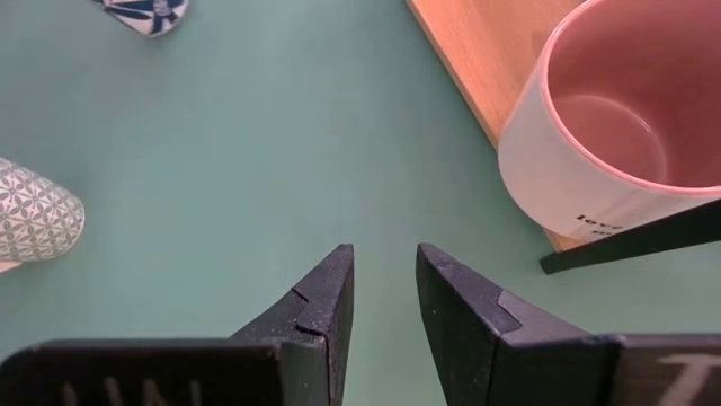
Query: Does the pink-lined mug at pixel <610, 148> appear on the left or right relative to the tool tip?
Result: right
Query: How much up or down, in tool terms, separates the jaws' aim from the pink-lined mug at pixel <610, 148>?
Result: up by 0.4 inches
Query: vertical offset, wrist-cam image, gripper line to the wooden tray at pixel <487, 34>
Result: up by 3.0 inches
